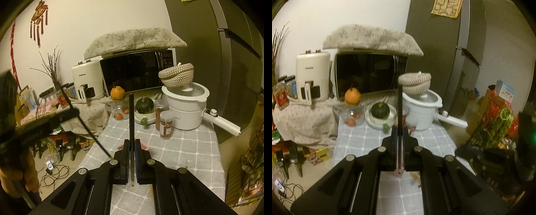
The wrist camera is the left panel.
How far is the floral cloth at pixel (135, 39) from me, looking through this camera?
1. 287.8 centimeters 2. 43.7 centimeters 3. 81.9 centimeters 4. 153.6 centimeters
2
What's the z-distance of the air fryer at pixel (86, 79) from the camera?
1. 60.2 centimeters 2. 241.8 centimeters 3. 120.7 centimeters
1
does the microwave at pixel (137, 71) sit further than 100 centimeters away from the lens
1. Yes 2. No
2
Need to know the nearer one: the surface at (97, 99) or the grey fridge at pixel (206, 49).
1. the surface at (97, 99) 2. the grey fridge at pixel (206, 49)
2
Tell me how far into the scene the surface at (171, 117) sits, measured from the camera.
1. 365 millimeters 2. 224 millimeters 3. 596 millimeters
1
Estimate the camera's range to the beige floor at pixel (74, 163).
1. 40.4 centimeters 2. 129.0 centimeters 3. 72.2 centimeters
3
